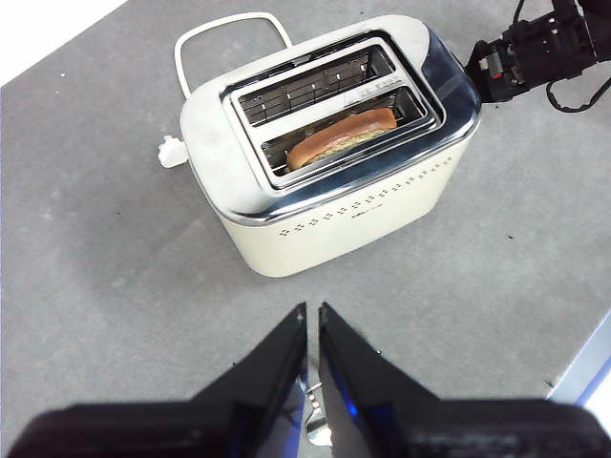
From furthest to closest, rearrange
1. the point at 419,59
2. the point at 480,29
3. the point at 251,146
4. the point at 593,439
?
the point at 480,29 > the point at 419,59 > the point at 251,146 > the point at 593,439

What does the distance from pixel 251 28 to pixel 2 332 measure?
513 millimetres

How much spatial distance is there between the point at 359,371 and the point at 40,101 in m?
0.679

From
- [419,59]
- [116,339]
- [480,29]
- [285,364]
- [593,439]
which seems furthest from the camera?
[480,29]

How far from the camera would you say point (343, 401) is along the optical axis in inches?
3.39

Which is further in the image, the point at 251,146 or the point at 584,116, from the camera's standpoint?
the point at 584,116

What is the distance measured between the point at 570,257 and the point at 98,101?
2.085ft

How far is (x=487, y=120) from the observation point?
57.1 centimetres

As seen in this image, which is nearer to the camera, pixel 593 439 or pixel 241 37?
pixel 593 439

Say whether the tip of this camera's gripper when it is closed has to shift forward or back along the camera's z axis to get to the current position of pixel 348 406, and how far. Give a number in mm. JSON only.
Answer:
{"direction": "back", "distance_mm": 42}

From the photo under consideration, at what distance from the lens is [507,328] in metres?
0.472

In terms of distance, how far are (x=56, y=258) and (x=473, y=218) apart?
501mm

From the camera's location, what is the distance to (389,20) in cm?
40.8

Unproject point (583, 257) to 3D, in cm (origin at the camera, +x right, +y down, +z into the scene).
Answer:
(31.0, 3.2, 49.9)

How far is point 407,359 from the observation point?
1.525 feet

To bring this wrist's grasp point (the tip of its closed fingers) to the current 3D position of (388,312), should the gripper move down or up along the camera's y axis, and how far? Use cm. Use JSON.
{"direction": "down", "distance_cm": 6.3}

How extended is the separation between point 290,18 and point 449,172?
15.04 inches

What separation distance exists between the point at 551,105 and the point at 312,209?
41.8 cm

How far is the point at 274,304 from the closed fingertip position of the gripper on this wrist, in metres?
0.374

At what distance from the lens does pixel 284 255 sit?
42.0 cm

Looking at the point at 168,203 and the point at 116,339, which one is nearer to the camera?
the point at 116,339

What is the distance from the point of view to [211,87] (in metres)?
0.381

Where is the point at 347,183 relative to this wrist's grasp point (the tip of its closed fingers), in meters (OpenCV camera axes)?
(0.027, -0.066, 0.223)

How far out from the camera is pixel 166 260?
0.515m

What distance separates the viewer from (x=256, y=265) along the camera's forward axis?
0.453 metres

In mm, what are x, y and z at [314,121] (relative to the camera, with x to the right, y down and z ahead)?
(1, -91, 366)

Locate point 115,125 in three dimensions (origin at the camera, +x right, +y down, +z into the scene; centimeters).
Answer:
(-26.6, -14.1, 58.8)
